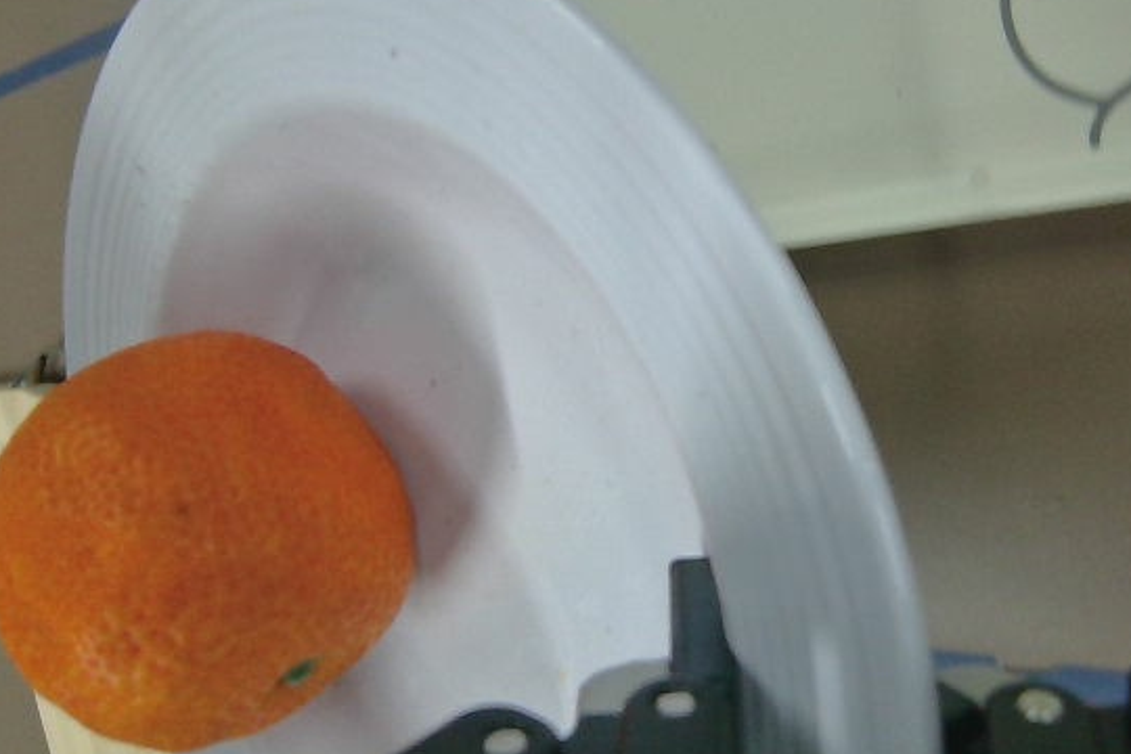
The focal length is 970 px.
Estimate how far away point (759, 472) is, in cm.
11.8
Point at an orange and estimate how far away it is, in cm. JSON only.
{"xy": [202, 516], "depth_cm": 15.6}
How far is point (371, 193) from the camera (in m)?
0.166
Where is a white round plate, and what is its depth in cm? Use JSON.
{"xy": [363, 153], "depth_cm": 15.8}
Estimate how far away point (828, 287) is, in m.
0.252
